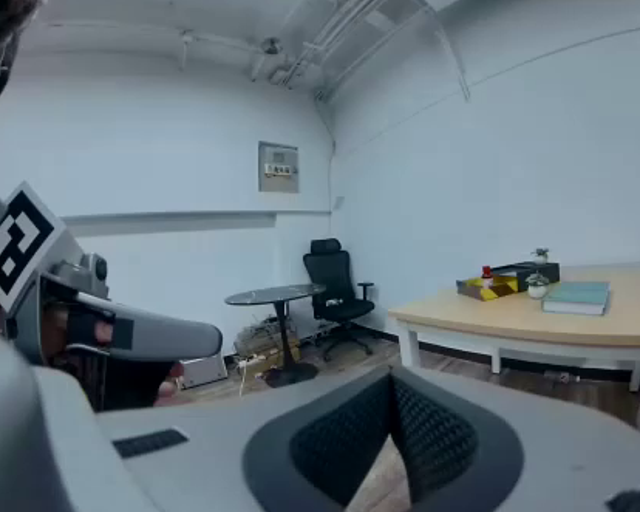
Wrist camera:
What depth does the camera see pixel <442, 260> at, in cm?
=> 167.1cm
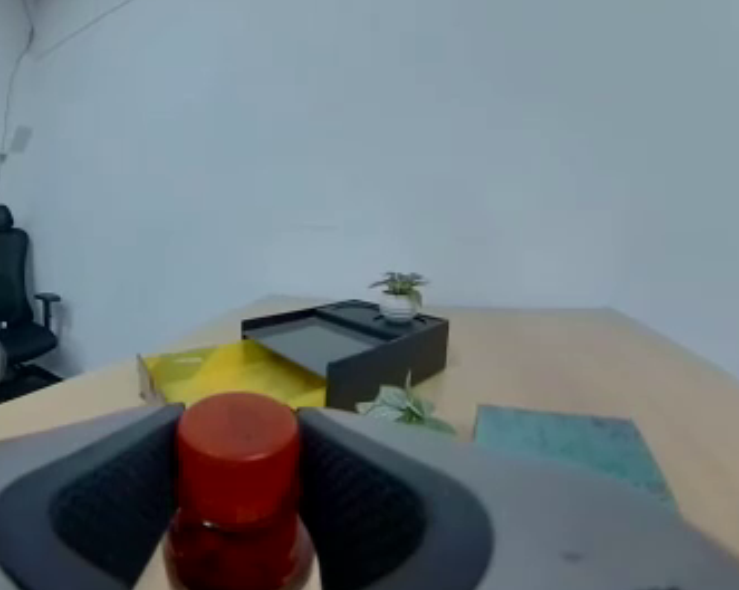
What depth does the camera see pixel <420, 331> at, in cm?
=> 50.4cm
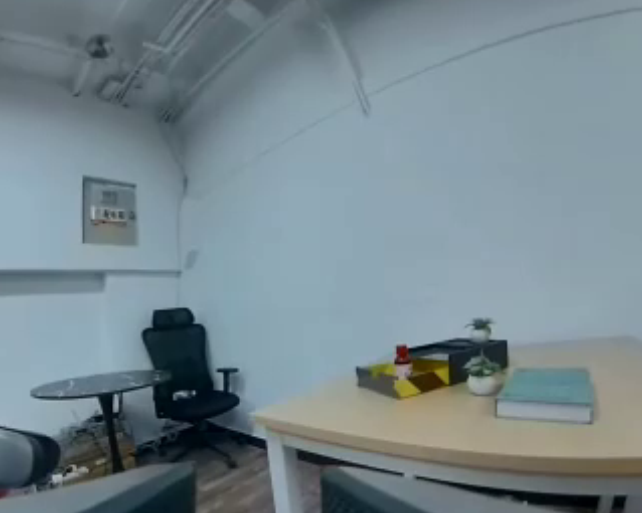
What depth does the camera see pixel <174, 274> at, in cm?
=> 246.9cm
